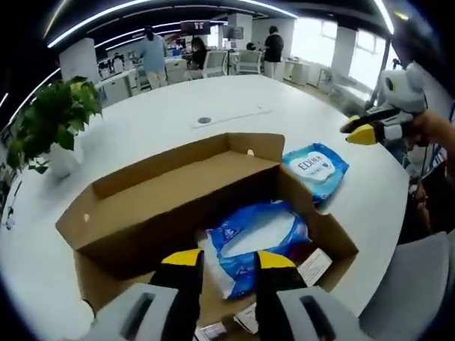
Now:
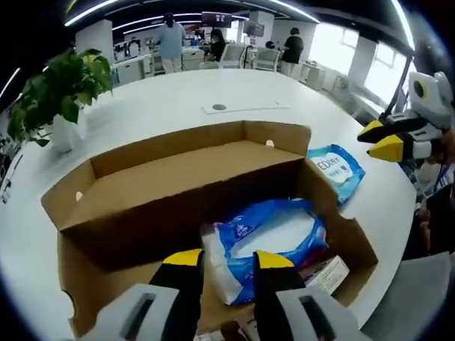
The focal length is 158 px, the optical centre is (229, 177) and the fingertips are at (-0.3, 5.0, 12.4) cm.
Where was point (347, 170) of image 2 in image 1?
[329, 167]
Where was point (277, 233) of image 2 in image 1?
[261, 233]
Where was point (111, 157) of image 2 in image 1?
[111, 180]
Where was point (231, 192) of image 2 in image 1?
[220, 200]
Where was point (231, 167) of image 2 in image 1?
[217, 179]
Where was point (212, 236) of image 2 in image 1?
[206, 241]
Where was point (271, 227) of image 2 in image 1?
[255, 228]
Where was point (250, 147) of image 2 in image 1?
[233, 158]
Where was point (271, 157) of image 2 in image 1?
[251, 166]
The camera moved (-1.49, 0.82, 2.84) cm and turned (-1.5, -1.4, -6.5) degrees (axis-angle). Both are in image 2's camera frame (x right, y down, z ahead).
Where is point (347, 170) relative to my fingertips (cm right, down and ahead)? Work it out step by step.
Same point in image 1: (329, 167)
Lens distortion: too large to triangulate
Depth ~ 23.8 cm
Right of the camera ~ 22.5 cm
Down from the camera ~ -1.3 cm
Offset = (right, down, depth) - fingertips = (22.5, -1.3, 23.8) - (-0.3, 5.0, 12.4) = (22.8, -6.3, 11.4) cm
Between the fingers? no
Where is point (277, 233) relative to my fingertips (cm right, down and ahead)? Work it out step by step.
Same point in image 1: (261, 233)
Lens distortion: too large to triangulate
Depth ~ 14.9 cm
Right of the camera ~ 4.9 cm
Down from the camera ~ 5.7 cm
Offset = (right, down, depth) - fingertips = (4.9, 5.7, 14.9) - (-0.3, 5.0, 12.4) = (5.2, 0.7, 2.5) cm
Between the fingers? no
